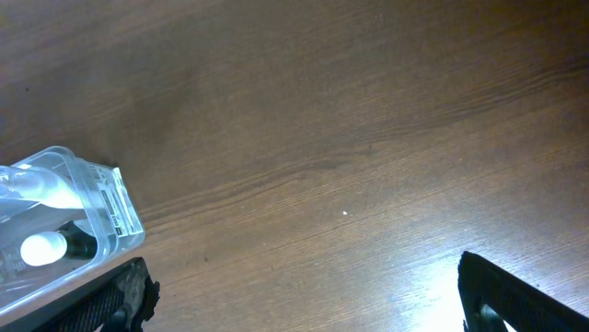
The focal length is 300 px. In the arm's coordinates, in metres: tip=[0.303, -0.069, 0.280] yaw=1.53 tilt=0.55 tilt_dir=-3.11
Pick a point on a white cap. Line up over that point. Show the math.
White cap: pixel (43, 247)
Going straight down, the gripper lands at: (303, 220)
Offset right in the image ≈ -0.245 m
Offset up in the image ≈ -0.022 m
Image right, in the arm's axes = (cos(yaw), sin(yaw)) = (cos(1.53), sin(1.53)) = (0.041, 0.999)
Image up, in the arm's axes = (-sin(yaw), cos(yaw)) = (-0.999, 0.041)
Move = offset right × image right + offset up × image up = -0.245 × (0.041, 0.999) + (-0.022) × (-0.999, 0.041) = (0.012, -0.246) m
Target = tip + move = (0.303, -0.069) + (0.012, -0.246) = (0.315, -0.315) m
Length of the move = √(0.012² + (-0.246)²) = 0.246 m
Lined up before moving (within 0.02 m)? 0.246 ≥ 0.02, so no
